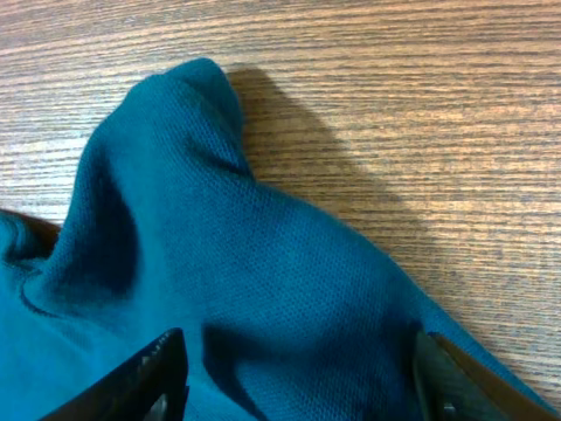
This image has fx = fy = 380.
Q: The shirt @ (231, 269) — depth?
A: 9.6 cm
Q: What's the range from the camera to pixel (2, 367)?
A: 17.6 cm
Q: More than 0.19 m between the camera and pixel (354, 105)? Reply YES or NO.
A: NO
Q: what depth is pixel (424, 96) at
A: 11.1 cm
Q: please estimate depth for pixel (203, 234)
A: 9.8 cm
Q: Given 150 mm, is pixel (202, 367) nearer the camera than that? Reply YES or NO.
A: YES
